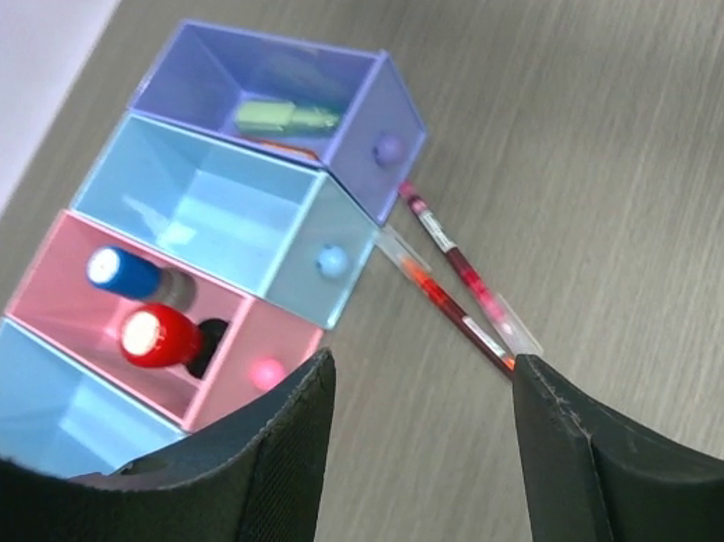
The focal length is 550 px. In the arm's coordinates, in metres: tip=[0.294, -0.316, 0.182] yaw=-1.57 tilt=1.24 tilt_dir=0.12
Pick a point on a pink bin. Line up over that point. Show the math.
Pink bin: at (266, 343)
Where the gripper would land: (531, 427)
Gap right in the picture ≈ -0.132 m
Gap up in the picture ≈ 0.044 m
Picture right, in the arm's axes = (cos(yaw), sin(yaw)) = (cos(-1.57), sin(-1.57)) = (0.001, -1.000)
Picture up, in the arm's axes = (-sin(yaw), cos(yaw)) = (1.000, 0.001)
Move = gap right * picture right + gap up * picture up = -0.132 * (0.001, -1.000) + 0.044 * (1.000, 0.001) = (0.044, 0.132) m
Goal = tip + move = (0.294, -0.316) + (0.044, 0.132) = (0.338, -0.184) m
Distance to move = sqrt(0.044^2 + 0.132^2) = 0.139 m
Lined up already (within 0.02 m)? 0.139 >= 0.02, so no
